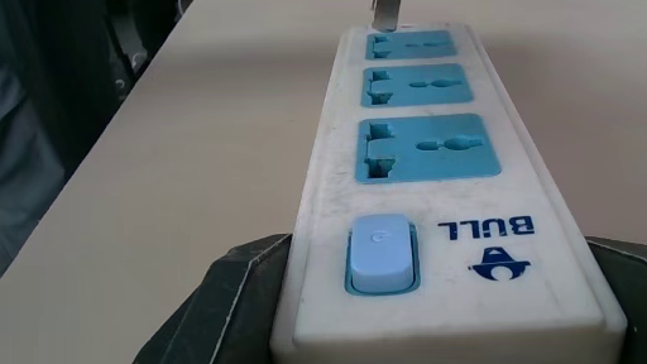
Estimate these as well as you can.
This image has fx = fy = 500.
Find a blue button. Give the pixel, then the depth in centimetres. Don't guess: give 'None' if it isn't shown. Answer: (379, 255), 8.1cm
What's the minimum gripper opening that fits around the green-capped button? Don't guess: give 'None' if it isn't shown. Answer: None
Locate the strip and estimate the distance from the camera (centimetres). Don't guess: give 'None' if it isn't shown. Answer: (429, 205), 9.7cm
